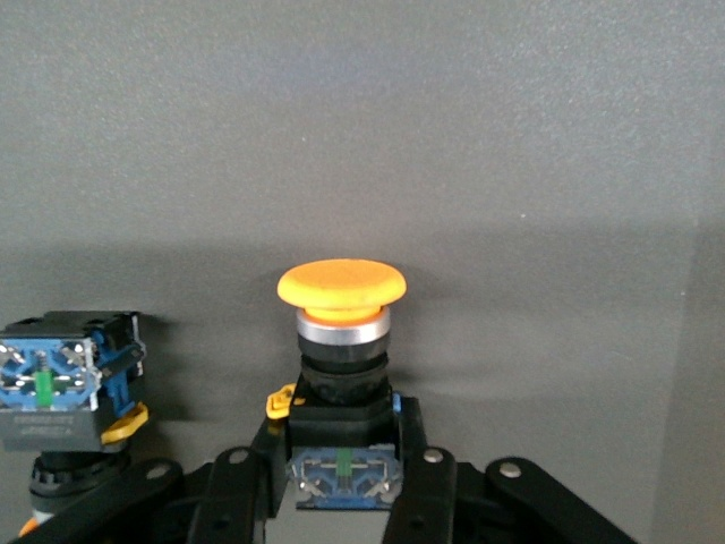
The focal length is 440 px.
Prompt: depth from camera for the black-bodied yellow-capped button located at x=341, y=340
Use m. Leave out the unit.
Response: 0.128

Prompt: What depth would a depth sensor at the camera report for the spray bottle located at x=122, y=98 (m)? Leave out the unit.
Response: Not in this picture

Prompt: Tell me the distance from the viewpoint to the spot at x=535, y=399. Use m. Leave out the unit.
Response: 0.164

